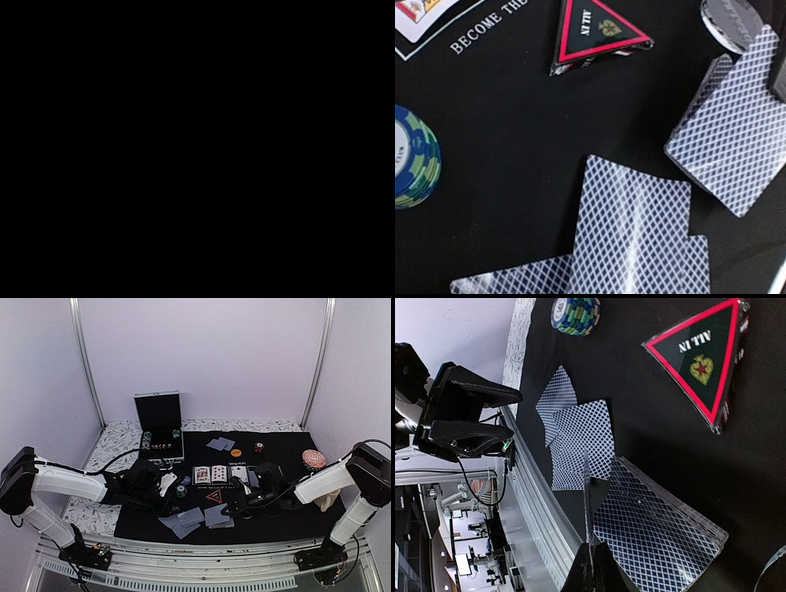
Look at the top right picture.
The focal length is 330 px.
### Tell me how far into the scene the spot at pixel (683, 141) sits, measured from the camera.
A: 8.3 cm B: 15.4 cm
B

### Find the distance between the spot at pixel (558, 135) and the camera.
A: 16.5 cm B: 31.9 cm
A

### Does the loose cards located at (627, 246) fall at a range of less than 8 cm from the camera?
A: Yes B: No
B

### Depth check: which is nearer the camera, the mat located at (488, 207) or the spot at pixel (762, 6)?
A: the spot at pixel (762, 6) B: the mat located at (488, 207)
B

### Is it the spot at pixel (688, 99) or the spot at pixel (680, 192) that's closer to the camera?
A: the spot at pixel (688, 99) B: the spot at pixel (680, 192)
B

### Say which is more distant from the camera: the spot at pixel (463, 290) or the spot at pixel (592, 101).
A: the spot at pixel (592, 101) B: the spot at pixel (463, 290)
A

